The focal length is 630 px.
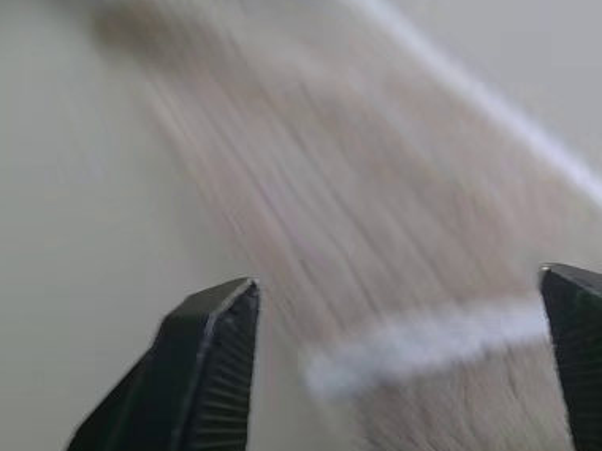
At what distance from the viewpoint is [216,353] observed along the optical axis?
7.5 centimetres

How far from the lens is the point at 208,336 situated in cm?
7.5

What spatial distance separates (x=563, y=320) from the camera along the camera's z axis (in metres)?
0.093

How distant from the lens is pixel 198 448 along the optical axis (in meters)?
0.066

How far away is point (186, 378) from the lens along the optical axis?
0.069 metres

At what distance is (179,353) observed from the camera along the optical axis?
0.073 m

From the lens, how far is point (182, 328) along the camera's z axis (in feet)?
0.251
